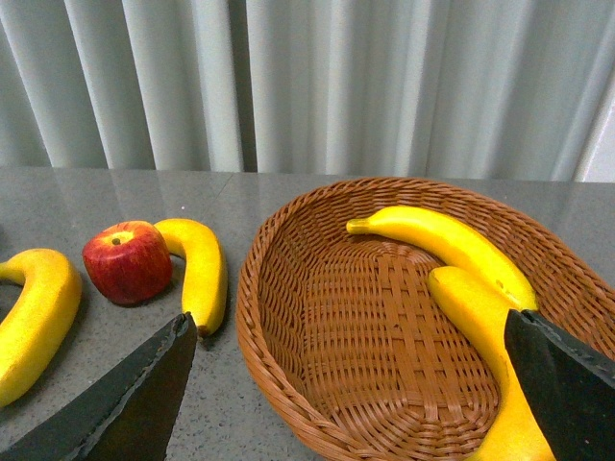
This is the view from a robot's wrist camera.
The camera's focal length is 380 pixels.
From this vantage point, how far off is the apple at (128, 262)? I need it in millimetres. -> About 317mm.
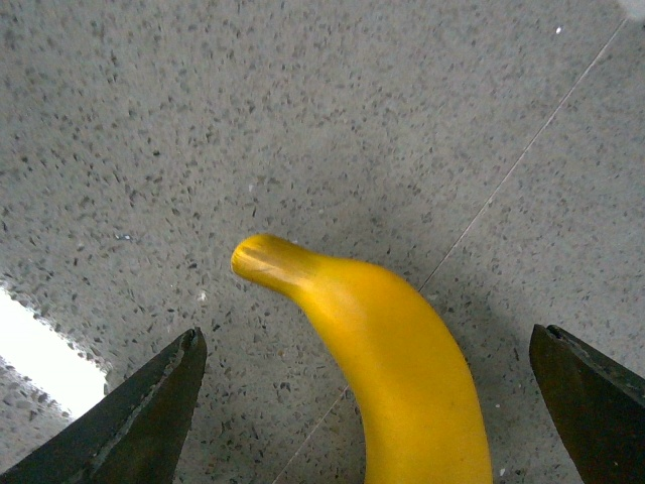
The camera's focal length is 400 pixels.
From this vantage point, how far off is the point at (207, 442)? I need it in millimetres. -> About 134mm.
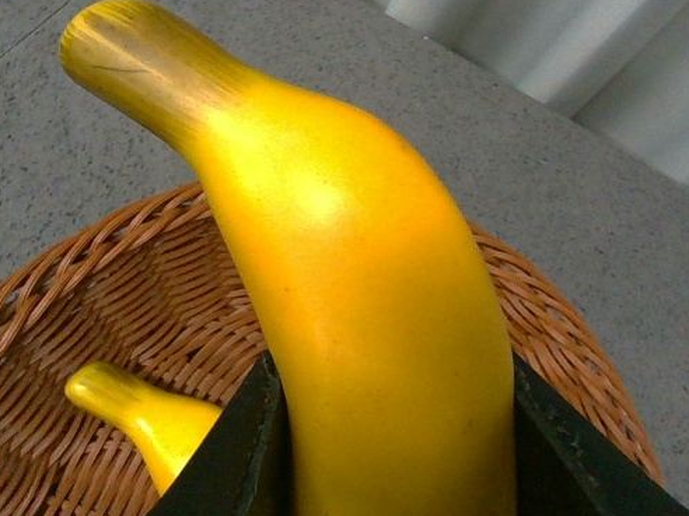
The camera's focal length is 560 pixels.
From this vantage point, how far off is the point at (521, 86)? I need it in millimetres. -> About 421mm.
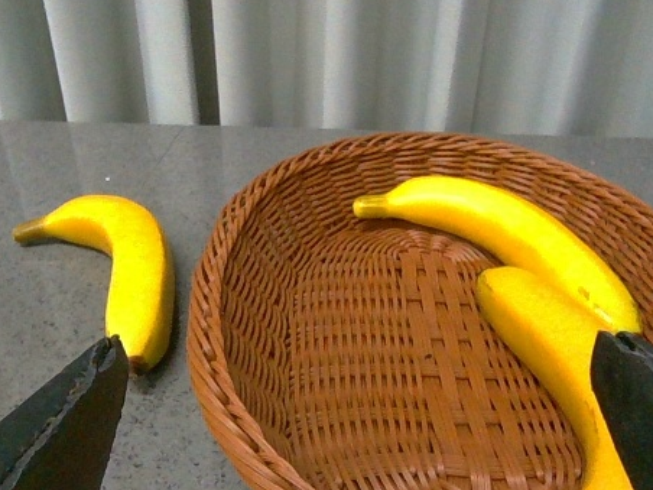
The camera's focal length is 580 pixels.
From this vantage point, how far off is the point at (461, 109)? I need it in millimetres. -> About 641mm.
